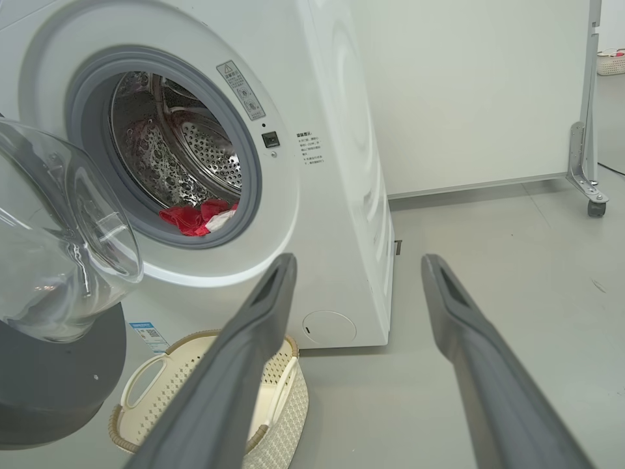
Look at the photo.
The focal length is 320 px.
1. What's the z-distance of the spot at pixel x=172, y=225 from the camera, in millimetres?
607 millimetres.
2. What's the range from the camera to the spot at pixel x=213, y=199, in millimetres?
624 millimetres.
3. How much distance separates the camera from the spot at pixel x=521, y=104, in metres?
0.836 metres.
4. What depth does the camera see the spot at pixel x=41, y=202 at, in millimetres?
350 millimetres.
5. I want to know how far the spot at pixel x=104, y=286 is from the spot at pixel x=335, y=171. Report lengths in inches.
11.7 inches.
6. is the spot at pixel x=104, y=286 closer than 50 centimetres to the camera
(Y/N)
Y.
